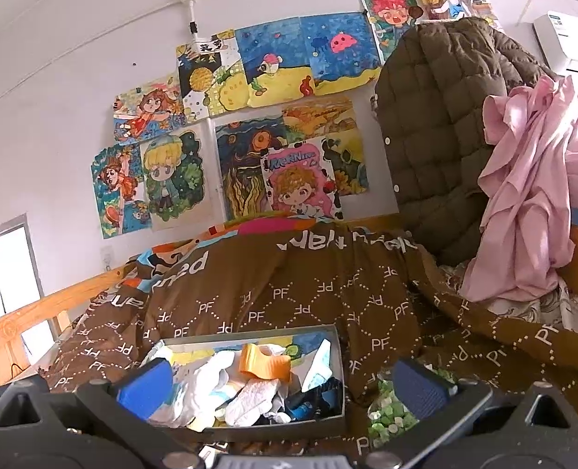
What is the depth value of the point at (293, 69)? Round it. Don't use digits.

one hundred twenty-one centimetres

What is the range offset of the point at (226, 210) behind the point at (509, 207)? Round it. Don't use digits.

seventy-nine centimetres

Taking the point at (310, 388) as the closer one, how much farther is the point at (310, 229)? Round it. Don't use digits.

forty-six centimetres

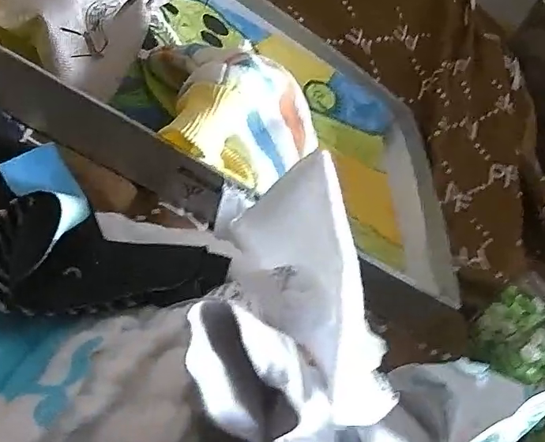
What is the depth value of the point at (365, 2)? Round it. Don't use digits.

fifty-nine centimetres

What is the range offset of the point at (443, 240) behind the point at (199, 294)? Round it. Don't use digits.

twenty-five centimetres

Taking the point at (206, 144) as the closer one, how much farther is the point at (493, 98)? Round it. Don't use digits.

thirty-five centimetres

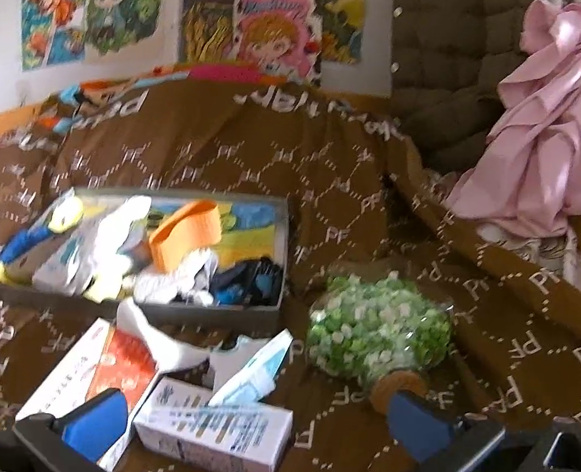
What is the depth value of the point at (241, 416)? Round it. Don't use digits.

twenty-eight centimetres

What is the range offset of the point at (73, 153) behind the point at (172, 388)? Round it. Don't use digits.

thirty-seven centimetres

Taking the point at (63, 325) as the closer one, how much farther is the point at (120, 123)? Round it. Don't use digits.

thirty-three centimetres

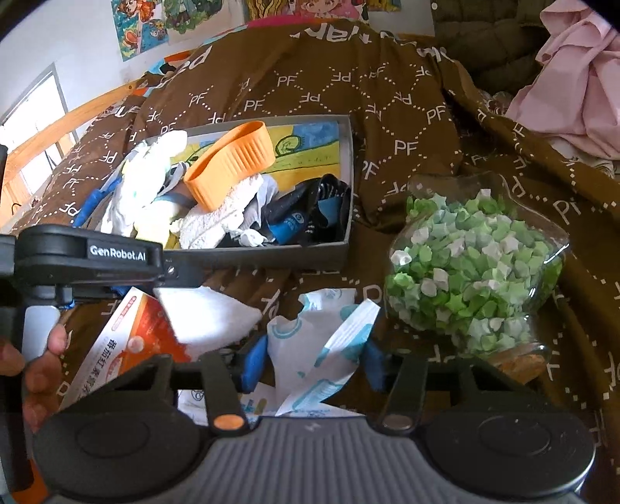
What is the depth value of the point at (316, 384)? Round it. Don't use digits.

twelve centimetres

